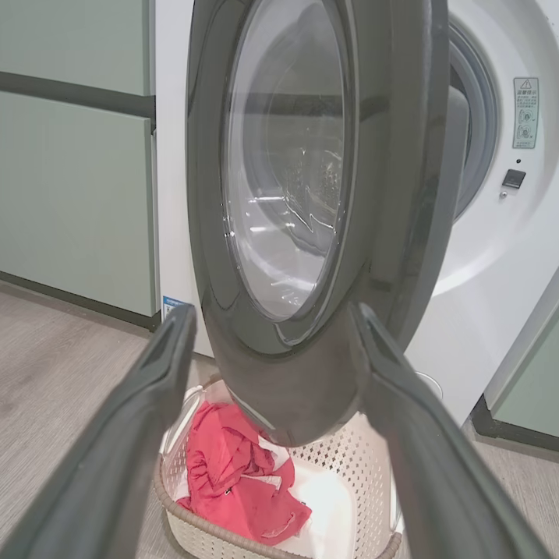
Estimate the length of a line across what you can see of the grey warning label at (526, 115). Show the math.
Actual size ≈ 8.1 cm
Edges: (526, 77), (526, 148)
Size in pixels = 148 - 77 = 71 px
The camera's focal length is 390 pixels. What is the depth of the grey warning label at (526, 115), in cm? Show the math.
Depth = focal length · actual size / size in pixels = 390 · 8.1 / 71 = 44.5 cm
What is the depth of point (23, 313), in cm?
88.0
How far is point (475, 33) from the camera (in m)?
0.429
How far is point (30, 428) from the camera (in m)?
0.634
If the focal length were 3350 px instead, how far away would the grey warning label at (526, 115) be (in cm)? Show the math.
Depth = focal length · actual size / size in pixels = 3350 · 8.1 / 71 = 382.2 cm
